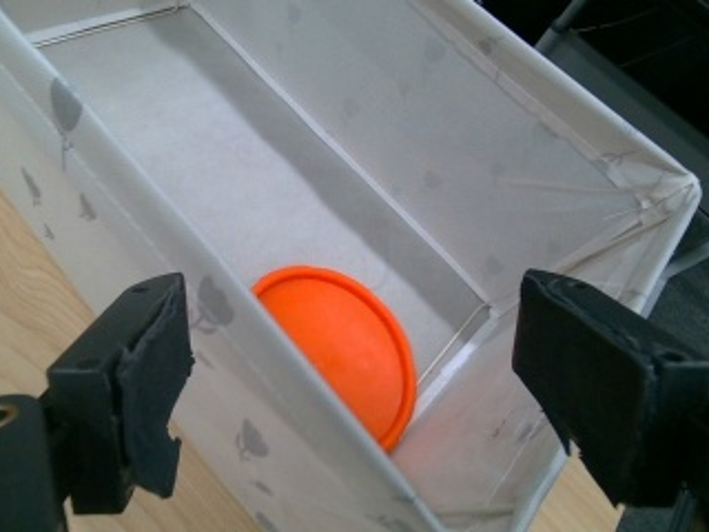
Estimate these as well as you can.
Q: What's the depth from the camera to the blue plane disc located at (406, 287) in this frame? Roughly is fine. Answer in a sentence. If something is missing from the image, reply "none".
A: none
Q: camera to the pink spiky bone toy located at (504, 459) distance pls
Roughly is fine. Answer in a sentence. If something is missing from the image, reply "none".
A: none
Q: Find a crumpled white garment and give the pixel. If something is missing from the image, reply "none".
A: none
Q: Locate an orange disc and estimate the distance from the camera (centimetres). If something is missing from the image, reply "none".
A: (340, 351), 36 centimetres
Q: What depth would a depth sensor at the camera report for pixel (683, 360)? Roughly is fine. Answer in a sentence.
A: The camera is separated from pixel (683, 360) by 7 centimetres.
